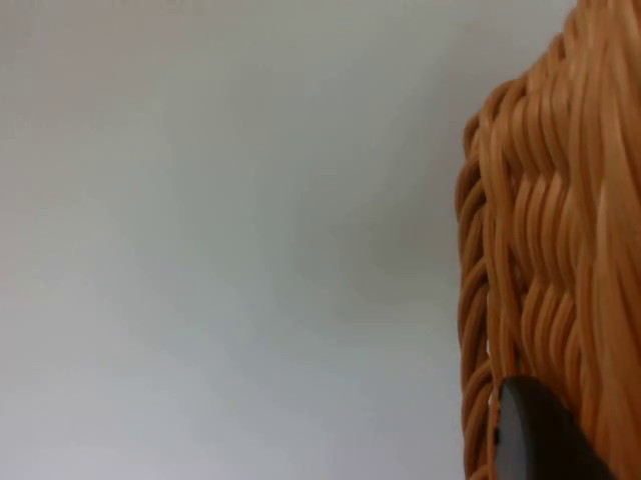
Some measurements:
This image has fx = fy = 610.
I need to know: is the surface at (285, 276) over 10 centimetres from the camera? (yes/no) yes
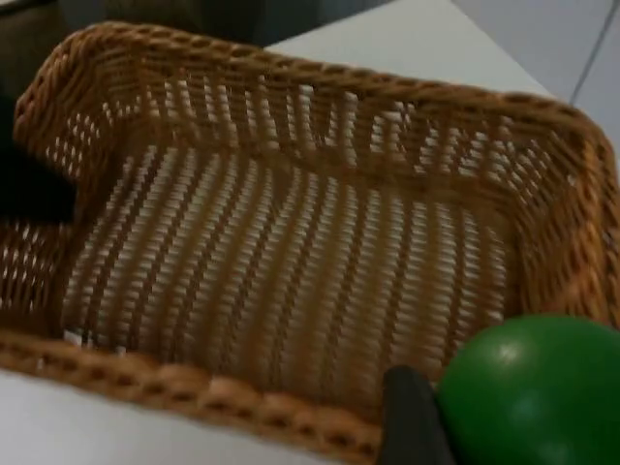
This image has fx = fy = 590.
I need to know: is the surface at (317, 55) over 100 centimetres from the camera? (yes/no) no
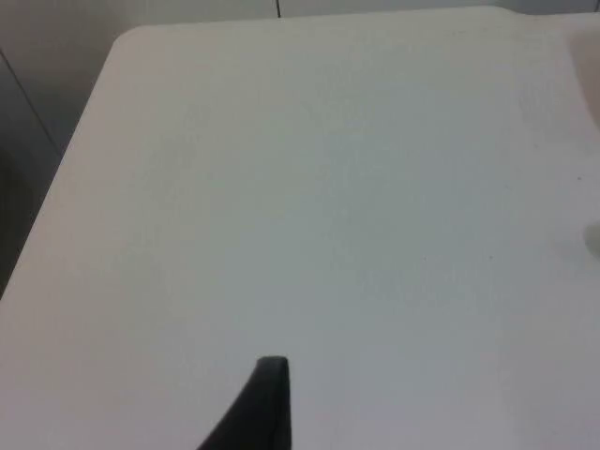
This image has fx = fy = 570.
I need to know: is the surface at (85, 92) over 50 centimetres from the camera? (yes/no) yes
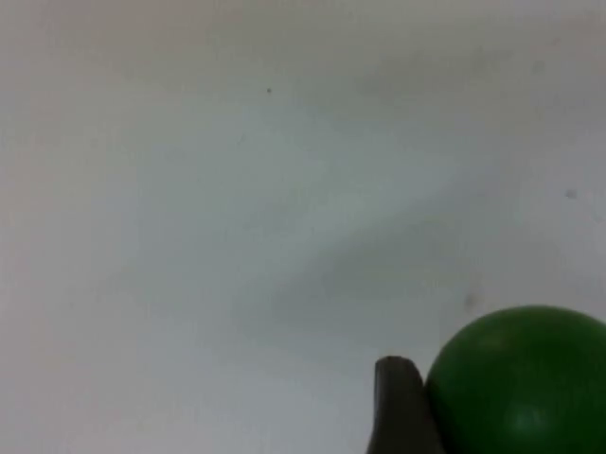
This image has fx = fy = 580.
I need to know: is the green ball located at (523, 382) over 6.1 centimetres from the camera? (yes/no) yes
